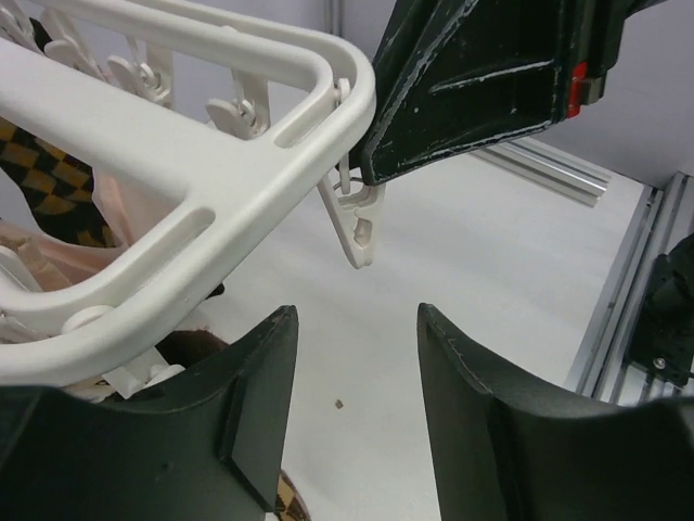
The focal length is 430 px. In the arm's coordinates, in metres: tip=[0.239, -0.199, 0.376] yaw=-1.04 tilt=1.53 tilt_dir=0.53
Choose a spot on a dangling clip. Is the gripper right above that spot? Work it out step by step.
Dangling clip: pixel (355, 212)
Going straight down, the gripper lands at: (355, 496)
Error right in the picture ~ 0.000 m
Error up in the picture ~ 0.034 m
Picture right, in the arm's axes = (cos(yaw), sin(yaw)) = (cos(-1.04), sin(-1.04)) = (0.506, -0.862)
Picture up, in the arm's axes = (-sin(yaw), cos(yaw)) = (0.862, 0.506)
Move = error right * picture right + error up * picture up = 0.000 * (0.506, -0.862) + 0.034 * (0.862, 0.506) = (0.029, 0.017) m
Goal = tip + move = (0.239, -0.199) + (0.029, 0.017) = (0.268, -0.182) m
Distance to move = sqrt(0.029**2 + 0.017**2) = 0.034 m
Lined up (within 0.02 m)? 0.034 >= 0.02, so no
